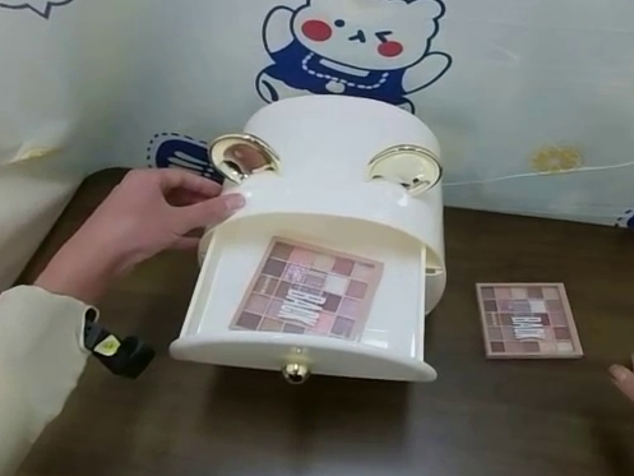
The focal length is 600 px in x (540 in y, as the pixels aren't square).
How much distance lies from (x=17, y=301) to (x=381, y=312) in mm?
267

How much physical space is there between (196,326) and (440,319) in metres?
0.32

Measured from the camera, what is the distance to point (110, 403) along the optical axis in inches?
25.89

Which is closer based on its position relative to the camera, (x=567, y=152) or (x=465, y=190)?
(x=567, y=152)

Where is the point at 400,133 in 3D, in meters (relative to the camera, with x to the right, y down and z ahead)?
(0.083, -0.116, 0.585)

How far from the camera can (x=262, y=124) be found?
24.21 inches

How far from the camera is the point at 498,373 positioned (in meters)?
0.66

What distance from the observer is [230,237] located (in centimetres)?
55.7

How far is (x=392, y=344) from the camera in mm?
483

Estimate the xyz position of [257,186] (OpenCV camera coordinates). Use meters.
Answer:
(-0.054, -0.052, 0.546)

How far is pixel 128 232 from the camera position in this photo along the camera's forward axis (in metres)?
0.47

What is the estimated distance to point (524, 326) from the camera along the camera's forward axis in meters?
0.69

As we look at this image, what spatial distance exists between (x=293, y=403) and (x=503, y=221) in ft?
1.30

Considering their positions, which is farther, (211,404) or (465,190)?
(465,190)

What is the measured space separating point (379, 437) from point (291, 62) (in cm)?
43.3

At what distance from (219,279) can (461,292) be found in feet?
1.08

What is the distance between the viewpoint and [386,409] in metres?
0.64

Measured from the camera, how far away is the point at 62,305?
0.43 meters

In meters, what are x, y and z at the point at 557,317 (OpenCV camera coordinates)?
(0.280, 0.103, 0.691)

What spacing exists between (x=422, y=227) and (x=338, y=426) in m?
0.26
